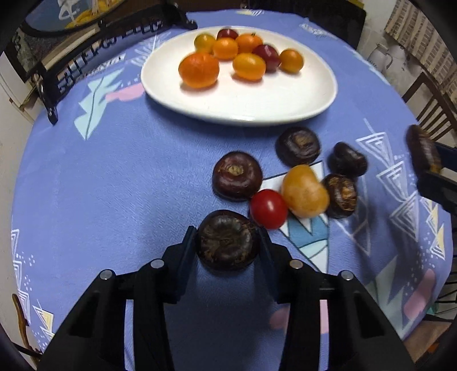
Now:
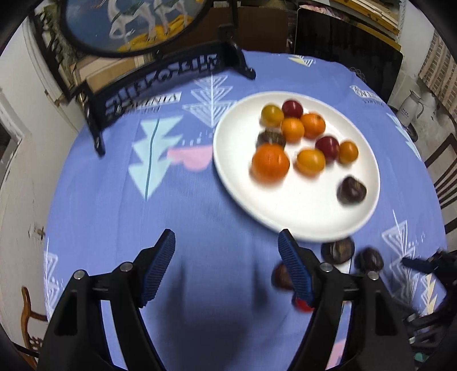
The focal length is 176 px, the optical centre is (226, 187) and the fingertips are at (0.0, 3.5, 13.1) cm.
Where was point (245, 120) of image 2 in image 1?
[180, 52]
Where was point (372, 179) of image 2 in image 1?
[325, 79]
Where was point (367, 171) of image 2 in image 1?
[318, 74]
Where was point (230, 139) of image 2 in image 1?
[161, 65]
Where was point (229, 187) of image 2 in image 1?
[157, 98]
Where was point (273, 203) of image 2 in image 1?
[206, 104]
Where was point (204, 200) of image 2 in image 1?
[135, 119]
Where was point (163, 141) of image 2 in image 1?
[104, 90]
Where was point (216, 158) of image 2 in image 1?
[143, 79]
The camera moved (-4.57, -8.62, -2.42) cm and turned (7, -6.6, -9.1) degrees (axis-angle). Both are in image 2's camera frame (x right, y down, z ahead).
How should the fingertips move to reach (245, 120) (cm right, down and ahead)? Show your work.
In image 1: (180, 52)
Lens distortion: too large to triangulate
Depth ≈ 26.0 cm
Right of the camera ≈ 3.0 cm
Down from the camera ≈ -10.5 cm
From the fingertips = (right, down, depth) - fingertips = (3.0, -10.5, 26.0) - (0.0, 3.5, 13.1) = (3.0, -14.0, 12.9) cm
If I closed now, would that point be between the fingertips? no
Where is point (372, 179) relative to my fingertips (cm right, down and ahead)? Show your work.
In image 1: (325, 79)
Lens distortion: too large to triangulate
Depth ≈ 19.5 cm
Right of the camera ≈ 22.0 cm
Down from the camera ≈ -1.2 cm
From the fingertips = (right, down, depth) - fingertips = (22.0, -1.2, 19.5) - (0.0, 3.5, 13.1) = (22.0, -4.7, 6.4) cm
If I closed now, would that point be between the fingertips? no
